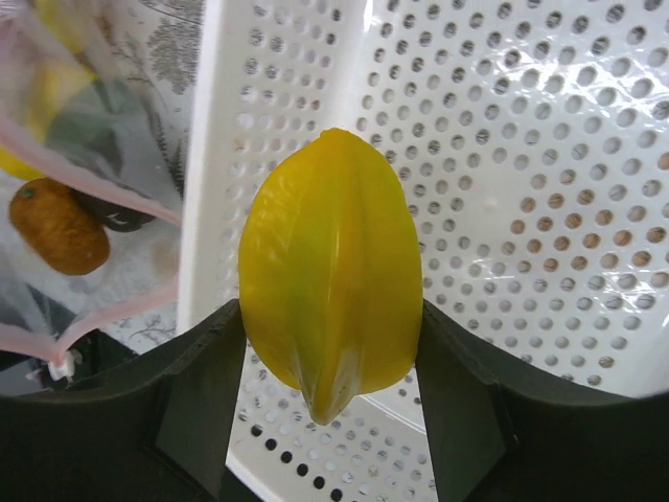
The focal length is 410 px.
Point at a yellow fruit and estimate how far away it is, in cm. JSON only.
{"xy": [330, 277], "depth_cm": 10.1}
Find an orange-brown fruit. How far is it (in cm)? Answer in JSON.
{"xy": [56, 227], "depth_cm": 25.5}
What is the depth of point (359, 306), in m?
0.107
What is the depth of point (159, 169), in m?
0.316
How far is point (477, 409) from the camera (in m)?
0.084
